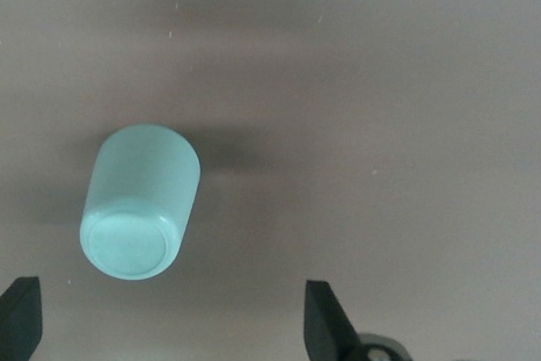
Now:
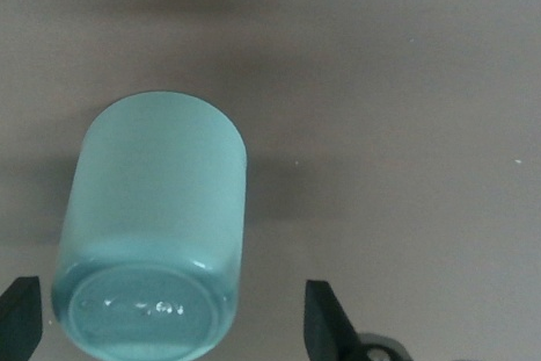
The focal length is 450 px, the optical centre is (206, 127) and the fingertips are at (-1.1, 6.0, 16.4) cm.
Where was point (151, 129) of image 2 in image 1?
[139, 147]
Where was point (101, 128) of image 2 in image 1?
[109, 146]
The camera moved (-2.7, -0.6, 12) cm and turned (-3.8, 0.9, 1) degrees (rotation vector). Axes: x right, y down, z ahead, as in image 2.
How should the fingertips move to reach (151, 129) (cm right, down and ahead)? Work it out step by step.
Match in image 1: (139, 147)
Lens distortion: small
With the camera's turn undone = (139, 147) rotated by (3.8, -0.9, -1) degrees = (132, 118)
Parallax in x = 132 − 151 = -19 px
Pixels from centre = 132 − 206 = -74 px
Depth = (focal length × move right − pixels from centre × move ahead) ÷ parallax = (450 × (-2.7) − (-74) × 12) ÷ (-19) = (-1215 − (-888)) ÷ (-19) = -327 ÷ (-19) = 17.2 cm
Right of the camera = (x − centre x) × depth ÷ focal length = (151 − 206) × 17.2 ÷ 450 = -2.1 cm
Down from the camera = (y − centre y) × depth ÷ focal length = (129 − 127) × 17.2 ÷ 450 = 0.1 cm
Offset = (right, down, depth) − fingertips = (-2.1, 0.1, 17.2) − (-1.1, 6.0, 16.4) = (-1.0, -5.9, 0.8) cm
Between the fingers? no
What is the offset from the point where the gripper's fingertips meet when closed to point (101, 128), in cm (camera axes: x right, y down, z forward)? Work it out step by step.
Match in image 1: (109, 146)
Lens distortion: small, but the point shifts too little to triangulate reliably
Depth by eye ≈ 18.4 cm
Right of the camera = (x − centre x) × depth ÷ focal length = (101 − 206) × 18.4 ÷ 450 = -4.3 cm
Down from the camera = (y − centre y) × depth ÷ focal length = (128 − 127) × 18.4 ÷ 450 = 0.0 cm
Offset = (right, down, depth) − fingertips = (-4.3, 0.0, 18.4) − (-1.1, 6.0, 16.4) = (-3.2, -6.0, 2.0) cm
Between the fingers? no
